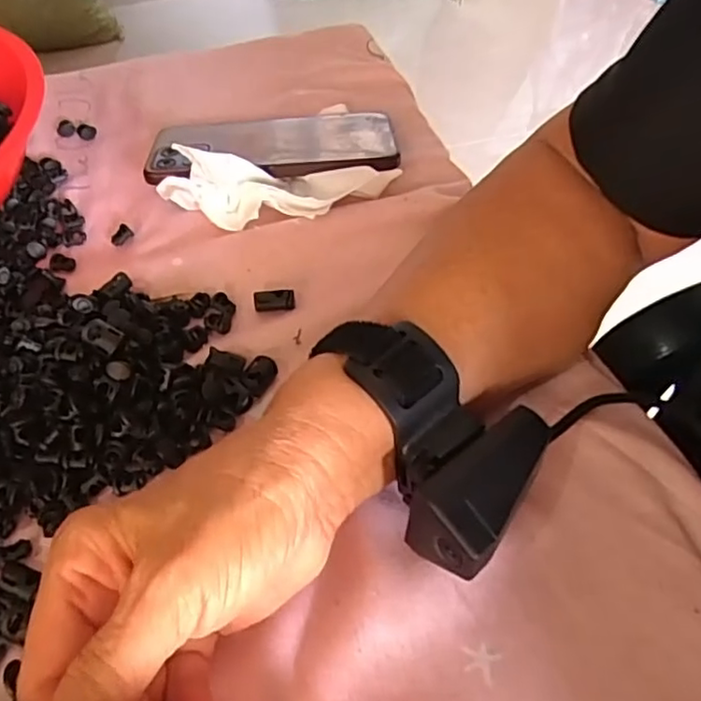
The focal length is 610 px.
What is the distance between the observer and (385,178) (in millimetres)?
371

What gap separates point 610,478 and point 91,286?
28.1 cm

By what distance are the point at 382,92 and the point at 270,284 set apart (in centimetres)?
19.7

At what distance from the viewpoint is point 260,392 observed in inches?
12.13

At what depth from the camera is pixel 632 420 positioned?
30.8cm

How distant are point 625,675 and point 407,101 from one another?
1.174 ft

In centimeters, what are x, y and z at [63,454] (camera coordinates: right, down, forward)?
(-13.2, 4.7, 27.1)

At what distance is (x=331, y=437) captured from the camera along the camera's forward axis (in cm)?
22.5

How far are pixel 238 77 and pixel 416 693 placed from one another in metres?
0.414

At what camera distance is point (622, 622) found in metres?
0.259

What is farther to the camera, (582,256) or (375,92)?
(375,92)

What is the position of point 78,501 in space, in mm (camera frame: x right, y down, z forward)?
(-123, 67, 268)

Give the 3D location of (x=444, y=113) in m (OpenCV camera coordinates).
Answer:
(0.252, -0.664, 1.690)

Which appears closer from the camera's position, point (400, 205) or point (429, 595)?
point (429, 595)

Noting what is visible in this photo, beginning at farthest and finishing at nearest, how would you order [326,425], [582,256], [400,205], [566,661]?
[400,205], [582,256], [566,661], [326,425]

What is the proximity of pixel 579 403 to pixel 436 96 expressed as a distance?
1520mm

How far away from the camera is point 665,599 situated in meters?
0.264

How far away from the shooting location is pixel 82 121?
0.433m

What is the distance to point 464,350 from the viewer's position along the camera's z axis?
0.264 m

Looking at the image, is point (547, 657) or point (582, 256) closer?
point (547, 657)

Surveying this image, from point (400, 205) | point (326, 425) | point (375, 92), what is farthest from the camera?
point (375, 92)

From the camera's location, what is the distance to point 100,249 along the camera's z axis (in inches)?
14.15

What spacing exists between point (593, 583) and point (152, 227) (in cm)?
29.4
